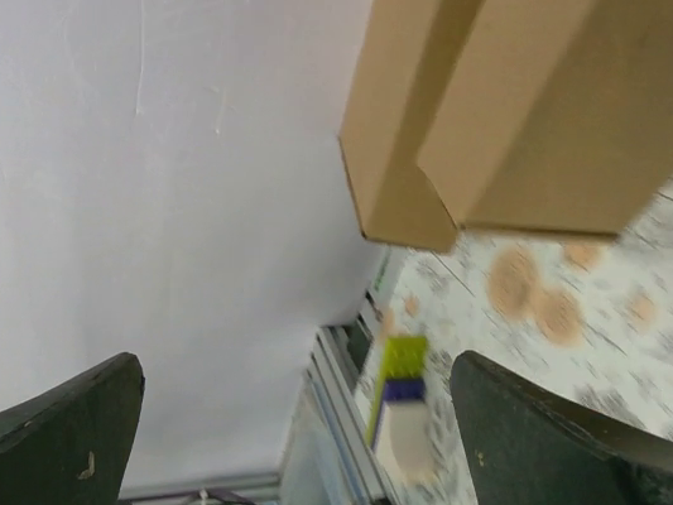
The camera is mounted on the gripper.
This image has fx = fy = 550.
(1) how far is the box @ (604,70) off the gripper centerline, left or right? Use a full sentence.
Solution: The lateral shift required before the jaws line up with the box @ (604,70) is 4.1 in right.
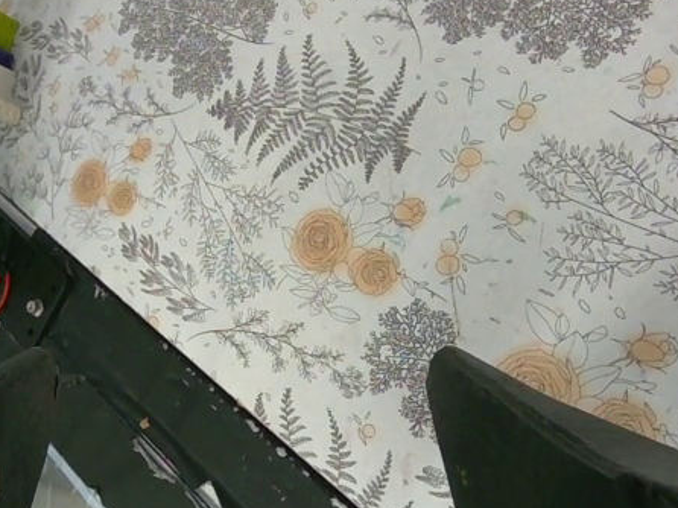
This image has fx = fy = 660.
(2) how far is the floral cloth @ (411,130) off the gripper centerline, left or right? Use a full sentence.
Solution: The lateral shift required before the jaws line up with the floral cloth is 3.8 in right.
